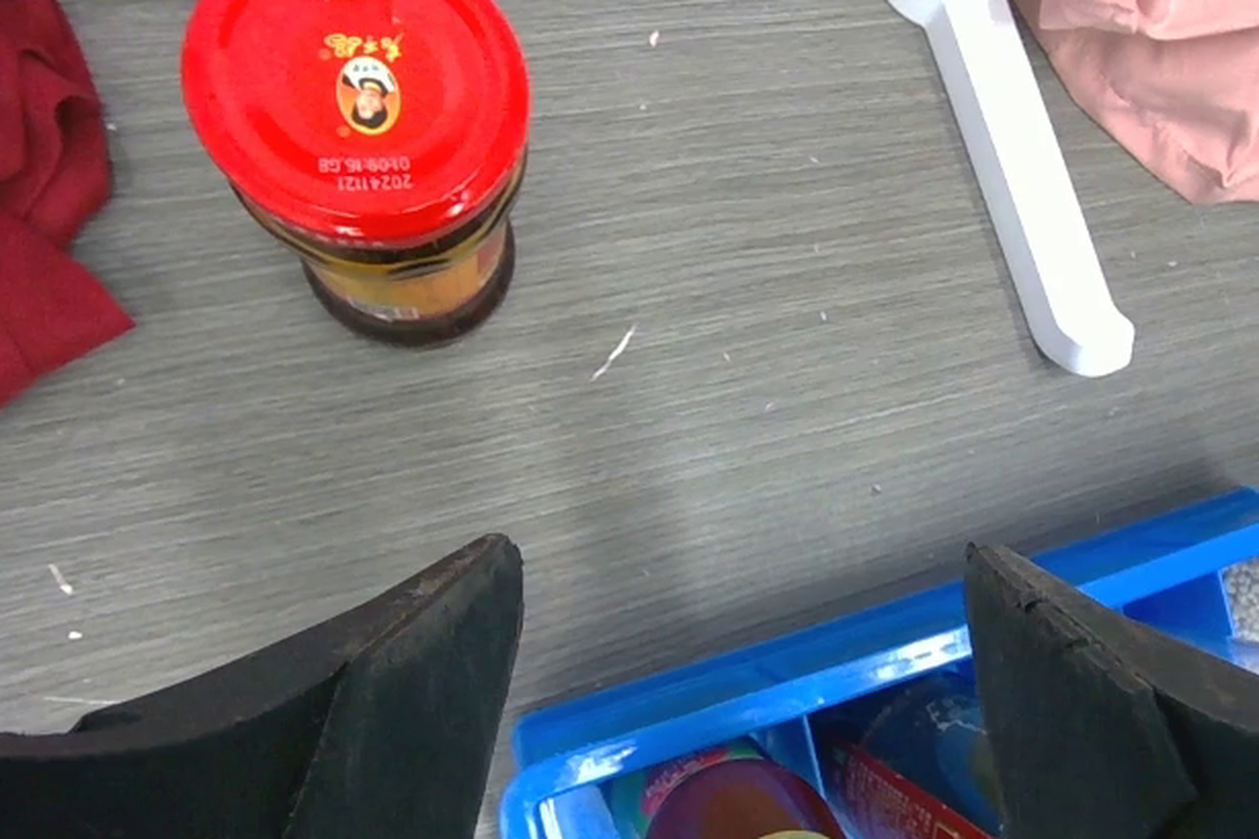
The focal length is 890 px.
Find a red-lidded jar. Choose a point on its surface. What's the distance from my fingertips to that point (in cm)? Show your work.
Where the fingertips would meet: at (739, 555), depth: about 14.9 cm
Red-lidded jar: at (355, 138), depth: about 17.6 cm
Forward = object depth - fingertip depth = 17.6 - 14.9 = 2.7 cm
Right of the fingertips: about -7.7 cm
Down from the fingertips: about -8.0 cm
Straight-line distance = sqrt(forward^2 + right^2 + down^2) = sqrt(2.7^2 + (-7.7)^2 + (-8.0)^2) = 11.4 cm
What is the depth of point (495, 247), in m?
0.244
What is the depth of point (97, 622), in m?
0.272
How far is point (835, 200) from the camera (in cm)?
35.4
